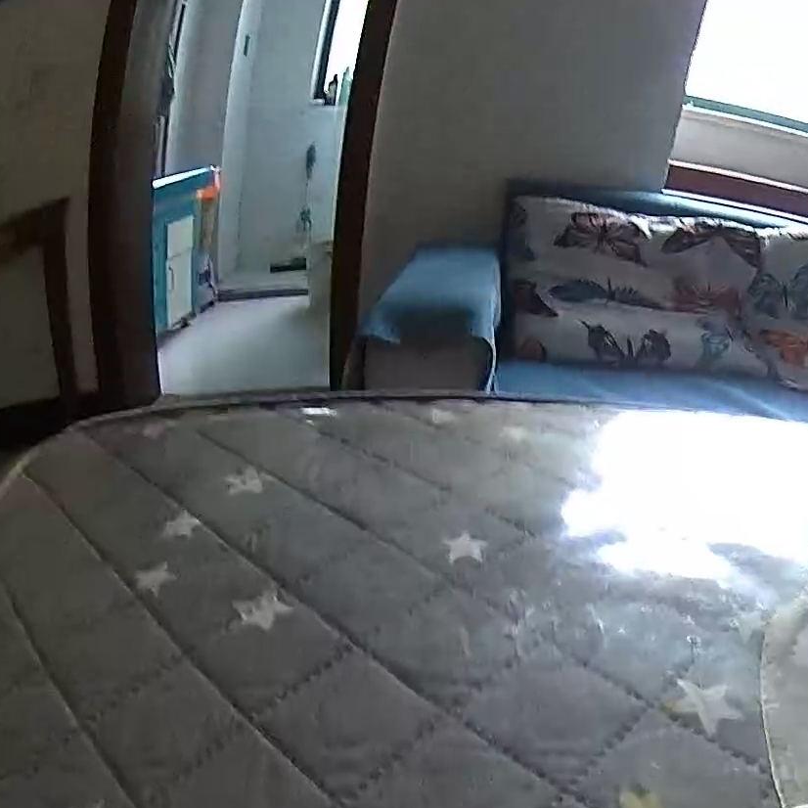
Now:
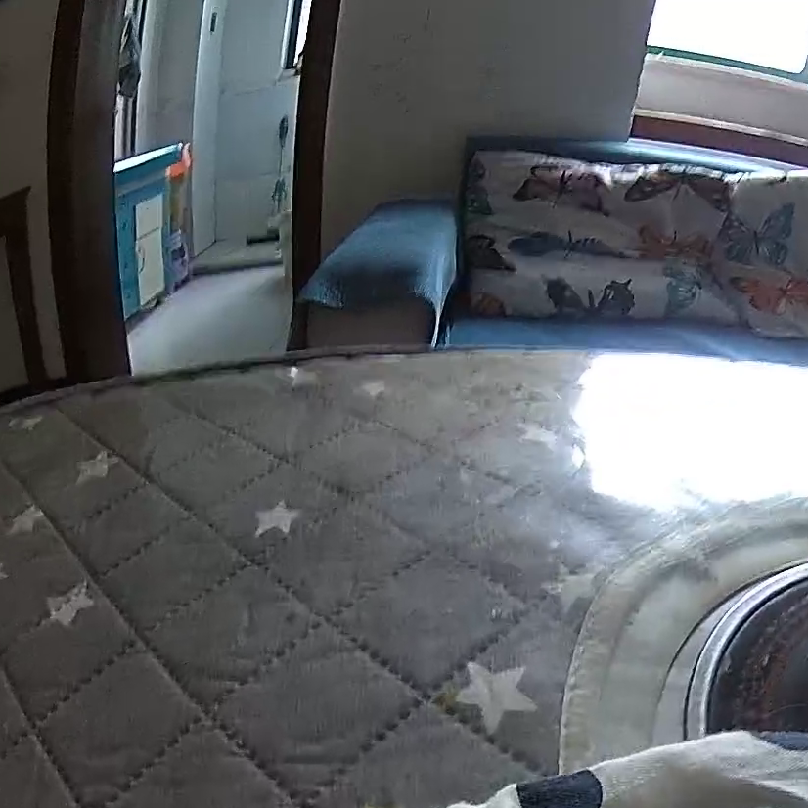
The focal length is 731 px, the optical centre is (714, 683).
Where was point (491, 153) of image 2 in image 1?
[532, 198]
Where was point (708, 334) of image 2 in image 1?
[741, 385]
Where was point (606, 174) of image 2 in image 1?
[645, 225]
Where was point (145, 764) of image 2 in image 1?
[394, 756]
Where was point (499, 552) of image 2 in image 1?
[680, 589]
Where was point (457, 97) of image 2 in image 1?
[500, 140]
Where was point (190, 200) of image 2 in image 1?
[217, 223]
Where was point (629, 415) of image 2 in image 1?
[748, 474]
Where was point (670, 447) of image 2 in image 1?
[790, 505]
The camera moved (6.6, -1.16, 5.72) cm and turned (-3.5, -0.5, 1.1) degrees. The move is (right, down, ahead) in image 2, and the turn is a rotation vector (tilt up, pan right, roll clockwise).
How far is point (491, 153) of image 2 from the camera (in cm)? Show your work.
Match in image 1: (532, 198)
Lens distortion: too large to triangulate
Depth ≈ 122.9 cm
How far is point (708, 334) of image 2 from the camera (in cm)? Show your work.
Match in image 1: (741, 385)
Lens distortion: too large to triangulate
Depth ≈ 136.3 cm
